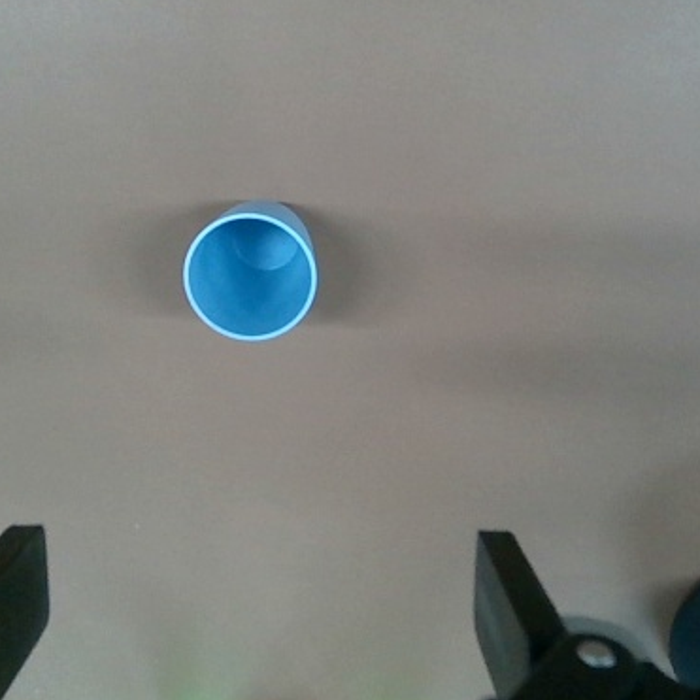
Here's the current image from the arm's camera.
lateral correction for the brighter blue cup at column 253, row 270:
left
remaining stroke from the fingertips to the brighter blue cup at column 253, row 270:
37 centimetres
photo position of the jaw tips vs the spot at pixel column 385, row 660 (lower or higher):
higher
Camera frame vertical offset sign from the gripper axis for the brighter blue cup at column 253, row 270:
up
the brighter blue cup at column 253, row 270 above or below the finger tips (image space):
above
